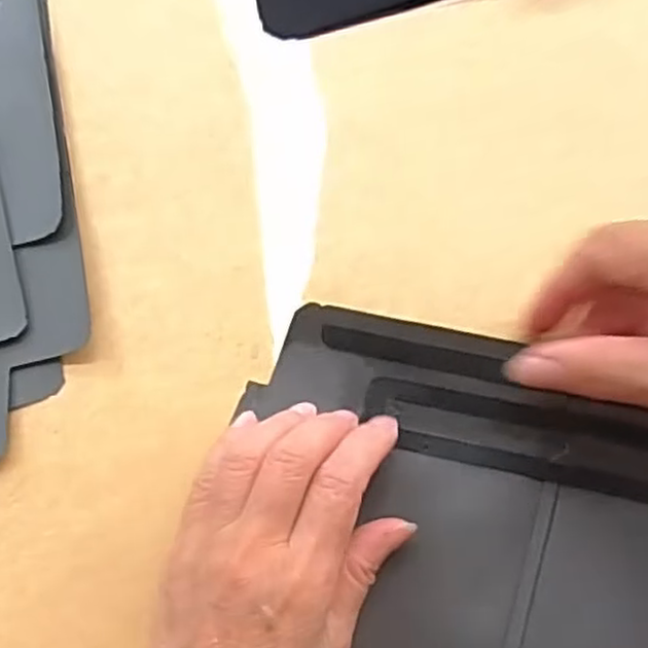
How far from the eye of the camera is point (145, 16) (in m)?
0.37

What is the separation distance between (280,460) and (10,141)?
200 millimetres

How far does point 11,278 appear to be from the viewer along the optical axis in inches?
13.25

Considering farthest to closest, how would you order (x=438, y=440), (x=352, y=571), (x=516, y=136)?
(x=516, y=136)
(x=438, y=440)
(x=352, y=571)

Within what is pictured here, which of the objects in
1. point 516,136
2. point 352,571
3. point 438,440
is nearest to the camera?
point 352,571

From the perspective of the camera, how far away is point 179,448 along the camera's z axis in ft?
1.05

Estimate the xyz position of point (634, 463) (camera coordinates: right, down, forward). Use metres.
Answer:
(0.124, 0.060, 0.310)

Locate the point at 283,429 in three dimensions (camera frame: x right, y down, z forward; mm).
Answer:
(-17, 44, 295)

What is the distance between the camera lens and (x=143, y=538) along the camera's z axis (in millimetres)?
313

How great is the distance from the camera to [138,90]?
36.1 centimetres

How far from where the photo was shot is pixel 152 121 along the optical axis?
35.7 centimetres

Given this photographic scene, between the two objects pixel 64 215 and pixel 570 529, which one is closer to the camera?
pixel 570 529

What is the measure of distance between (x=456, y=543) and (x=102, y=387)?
0.17 metres

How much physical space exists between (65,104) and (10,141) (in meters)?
0.03

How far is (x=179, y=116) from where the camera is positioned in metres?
0.36

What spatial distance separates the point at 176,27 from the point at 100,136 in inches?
2.26

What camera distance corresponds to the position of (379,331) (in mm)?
321

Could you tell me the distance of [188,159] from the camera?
1.153 ft

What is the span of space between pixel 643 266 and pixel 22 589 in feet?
0.92

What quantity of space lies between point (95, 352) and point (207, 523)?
104 millimetres

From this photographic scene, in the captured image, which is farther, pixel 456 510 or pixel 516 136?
pixel 516 136

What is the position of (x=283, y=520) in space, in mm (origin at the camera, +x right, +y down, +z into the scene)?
(-15, 75, 267)

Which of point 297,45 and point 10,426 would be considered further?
point 297,45
